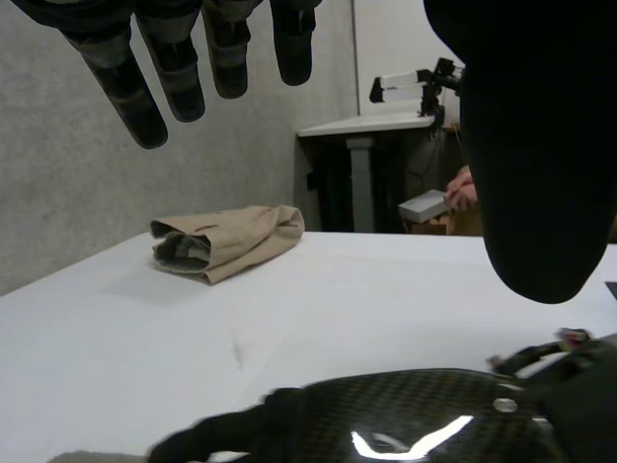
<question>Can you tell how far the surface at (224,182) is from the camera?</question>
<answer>1298 mm</answer>
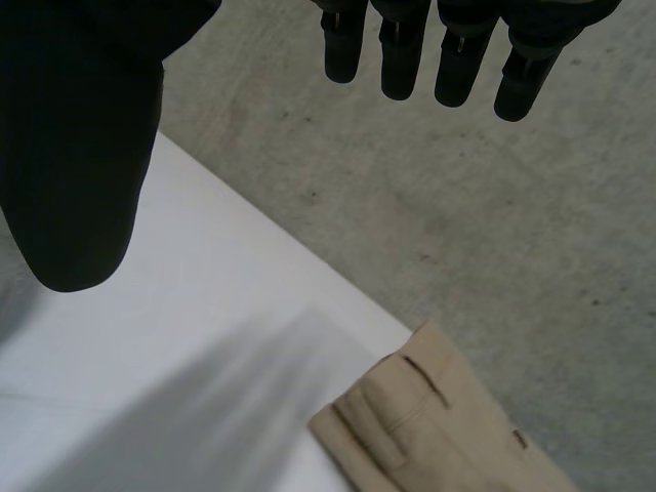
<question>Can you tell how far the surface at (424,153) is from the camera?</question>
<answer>608 mm</answer>
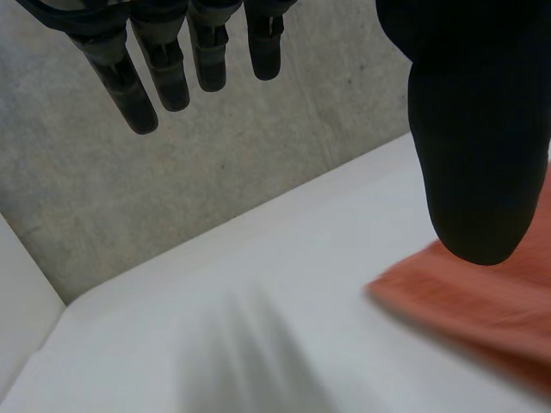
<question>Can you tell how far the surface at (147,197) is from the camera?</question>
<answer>612 mm</answer>
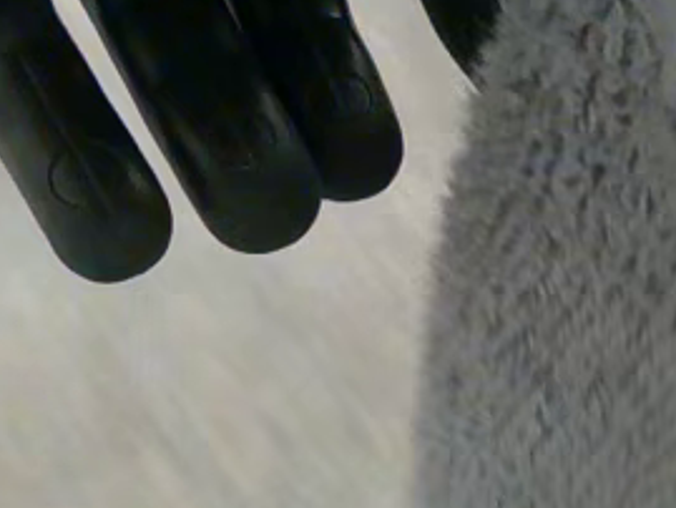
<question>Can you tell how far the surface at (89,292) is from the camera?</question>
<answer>516 mm</answer>
